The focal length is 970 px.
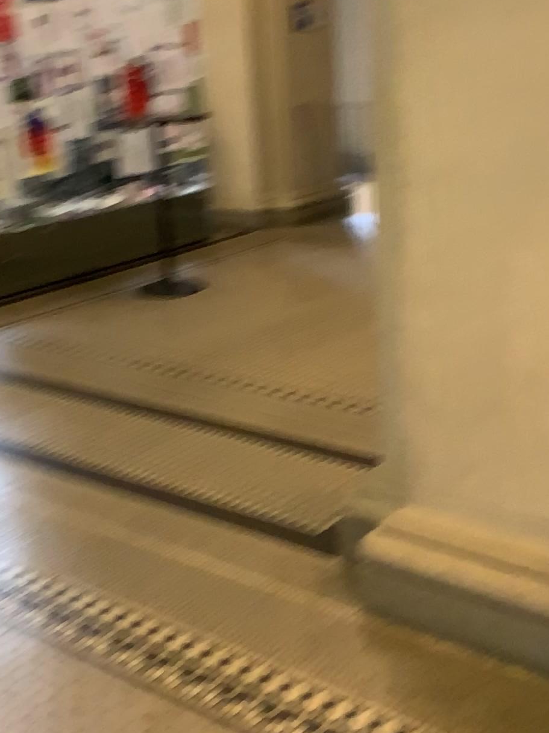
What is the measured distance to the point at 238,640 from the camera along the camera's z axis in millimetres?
2570

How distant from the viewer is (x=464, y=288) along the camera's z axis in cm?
228

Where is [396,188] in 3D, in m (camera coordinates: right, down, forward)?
(0.30, -0.43, 2.32)

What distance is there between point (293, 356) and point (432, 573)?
2491mm

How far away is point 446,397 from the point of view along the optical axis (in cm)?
239

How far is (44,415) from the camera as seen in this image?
14.0 ft

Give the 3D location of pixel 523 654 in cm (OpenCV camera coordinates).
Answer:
(60, 69, 238)

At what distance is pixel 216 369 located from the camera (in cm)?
473

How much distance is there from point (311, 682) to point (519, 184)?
50.4 inches

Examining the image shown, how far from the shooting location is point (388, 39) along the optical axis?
2.21m

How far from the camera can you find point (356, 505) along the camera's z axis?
3.10m

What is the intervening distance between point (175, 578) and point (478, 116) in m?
1.59

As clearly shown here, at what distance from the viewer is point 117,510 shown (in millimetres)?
3345

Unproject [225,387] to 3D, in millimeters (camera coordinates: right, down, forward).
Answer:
(-226, 97, 4473)

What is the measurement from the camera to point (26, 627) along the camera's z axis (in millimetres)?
2685
